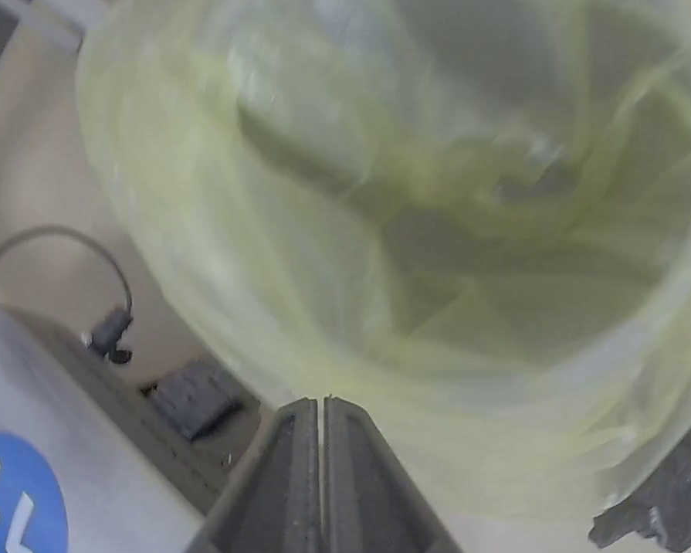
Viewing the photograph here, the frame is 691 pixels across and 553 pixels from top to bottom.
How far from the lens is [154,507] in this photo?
0.180 meters

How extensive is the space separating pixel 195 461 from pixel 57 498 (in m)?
0.083

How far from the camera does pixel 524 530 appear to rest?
1.128 ft

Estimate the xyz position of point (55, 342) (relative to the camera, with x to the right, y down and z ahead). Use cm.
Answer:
(-19.8, 5.3, 23.9)

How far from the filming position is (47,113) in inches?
20.63

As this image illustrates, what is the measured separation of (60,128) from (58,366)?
489mm

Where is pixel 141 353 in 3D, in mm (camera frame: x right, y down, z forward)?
(-242, 99, 450)

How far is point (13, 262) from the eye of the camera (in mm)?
533

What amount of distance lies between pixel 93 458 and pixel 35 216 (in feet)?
1.711

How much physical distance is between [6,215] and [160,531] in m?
0.656

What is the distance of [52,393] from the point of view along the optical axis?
19.8 centimetres

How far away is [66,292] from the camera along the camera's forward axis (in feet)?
1.607

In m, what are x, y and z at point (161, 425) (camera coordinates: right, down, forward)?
(-0.116, 0.099, 0.241)

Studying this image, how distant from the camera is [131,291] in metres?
0.455

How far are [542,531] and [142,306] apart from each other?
48.7cm

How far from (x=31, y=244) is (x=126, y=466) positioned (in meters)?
0.520

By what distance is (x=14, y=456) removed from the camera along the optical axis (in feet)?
0.557

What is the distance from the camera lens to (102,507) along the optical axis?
168mm
